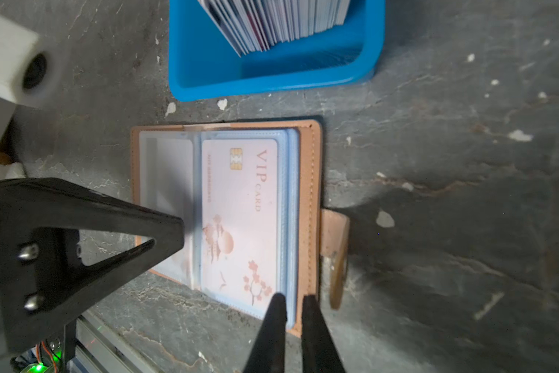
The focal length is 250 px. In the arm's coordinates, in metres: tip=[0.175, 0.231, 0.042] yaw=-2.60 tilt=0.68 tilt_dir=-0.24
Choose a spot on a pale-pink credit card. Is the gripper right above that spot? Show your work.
Pale-pink credit card: at (239, 163)
Where the gripper would land: (328, 274)
Offset right in the image ≈ -0.050 m
Offset up in the image ≈ 0.050 m
Image right, in the arm's axes = (cos(yaw), sin(yaw)) = (cos(-2.60), sin(-2.60)) = (-0.857, -0.516)
Image up, in the arm's axes = (-sin(yaw), cos(yaw)) = (0.516, -0.857)
Move = offset right × image right + offset up × image up = -0.050 × (-0.857, -0.516) + 0.050 × (0.516, -0.857) = (0.069, -0.017) m
Target = tip + move = (0.175, 0.231) + (0.069, -0.017) = (0.244, 0.214) m
Distance to move = √(0.069² + (-0.017)²) = 0.071 m
Lined up (within 0.02 m)? 0.071 ≥ 0.02, so no
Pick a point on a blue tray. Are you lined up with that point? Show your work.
Blue tray: at (334, 57)
Where the gripper would land: (328, 274)
Offset right in the image ≈ 0.004 m
Offset up in the image ≈ 0.097 m
Image right, in the arm's axes = (cos(yaw), sin(yaw)) = (cos(-2.60), sin(-2.60)) = (-0.857, -0.516)
Image up, in the arm's axes = (-sin(yaw), cos(yaw)) = (0.516, -0.857)
Move = offset right × image right + offset up × image up = 0.004 × (-0.857, -0.516) + 0.097 × (0.516, -0.857) = (0.047, -0.085) m
Target = tip + move = (0.175, 0.231) + (0.047, -0.085) = (0.222, 0.146) m
Distance to move = √(0.047² + (-0.085)²) = 0.097 m
Lined up (within 0.02 m)? 0.097 ≥ 0.02, so no
